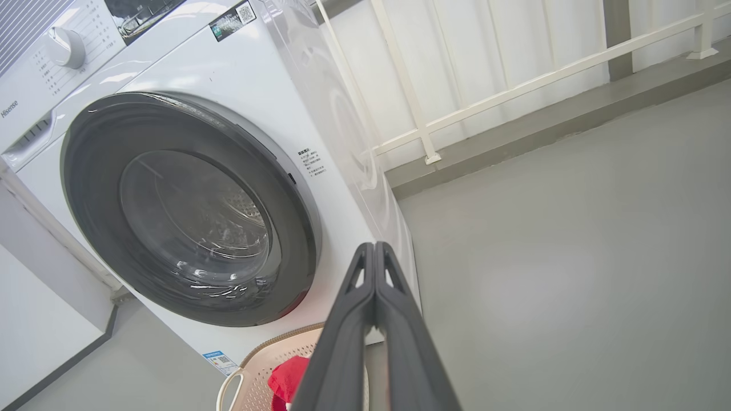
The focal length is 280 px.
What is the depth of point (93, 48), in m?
0.398
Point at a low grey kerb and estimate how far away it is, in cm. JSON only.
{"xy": [542, 132], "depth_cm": 105.3}
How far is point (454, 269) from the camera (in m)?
0.739
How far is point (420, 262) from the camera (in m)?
0.821
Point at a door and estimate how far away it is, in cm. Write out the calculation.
Pixel: (91, 188)
Opposite edges: (66, 140), (312, 280)
Size in pixels = sqrt((312 - 66)**2 + (280 - 140)**2) = 283 px
Real size ~ 44.9 cm
Distance = focal length * real size / size in pixels = 280 * 44.9 / 283 = 44.4 cm
